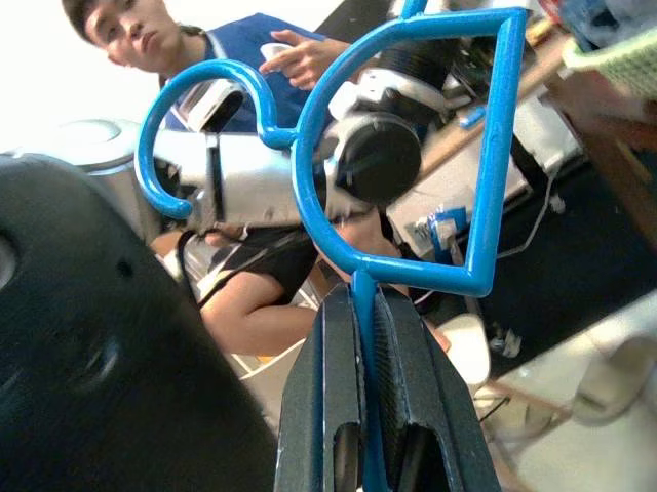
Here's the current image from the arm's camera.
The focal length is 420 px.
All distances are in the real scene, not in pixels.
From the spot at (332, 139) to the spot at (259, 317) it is 70.5 centimetres.
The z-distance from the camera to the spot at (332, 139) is 28.0 centimetres.
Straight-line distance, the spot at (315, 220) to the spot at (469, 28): 6.6 centimetres.
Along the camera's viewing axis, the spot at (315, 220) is 10.7 centimetres out.
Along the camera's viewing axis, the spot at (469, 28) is 11.0 centimetres out.
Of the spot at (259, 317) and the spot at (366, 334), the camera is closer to the spot at (366, 334).
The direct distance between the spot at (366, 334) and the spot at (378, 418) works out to 1.8 centimetres.
